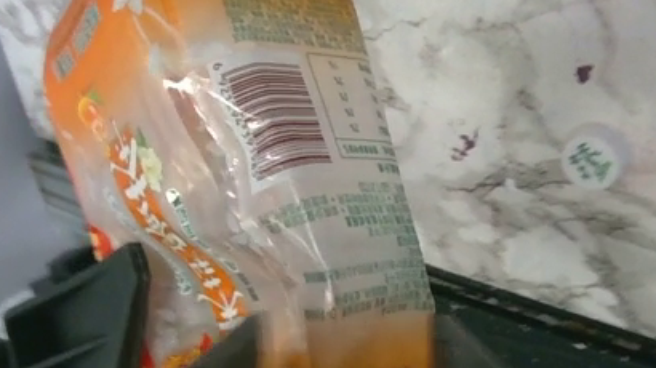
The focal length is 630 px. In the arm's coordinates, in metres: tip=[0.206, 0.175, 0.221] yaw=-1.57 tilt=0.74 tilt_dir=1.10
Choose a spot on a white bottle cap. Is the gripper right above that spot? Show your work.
White bottle cap: pixel (596, 156)
Where the gripper would land: (346, 326)
Offset right in the image: about -0.019 m (as if seen from straight overhead; perspective puts the point's pixel right of the landing spot)
Offset up in the image: about -0.036 m (as if seen from straight overhead; perspective puts the point's pixel above the landing spot)
Image right, in the arm's axes = (cos(yaw), sin(yaw)) = (cos(-1.57), sin(-1.57)) = (0.001, -1.000)
Image up, in the arm's axes = (-sin(yaw), cos(yaw)) = (1.000, 0.001)
Move = offset right * image right + offset up * image up = -0.019 * (0.001, -1.000) + (-0.036) * (1.000, 0.001) = (-0.036, 0.019) m
New position = tip + move = (0.206, 0.175) + (-0.036, 0.019) = (0.170, 0.194) m
Distance to move = sqrt((-0.036)^2 + 0.019^2) = 0.041 m
Lined up (within 0.02 m)? 0.041 >= 0.02, so no
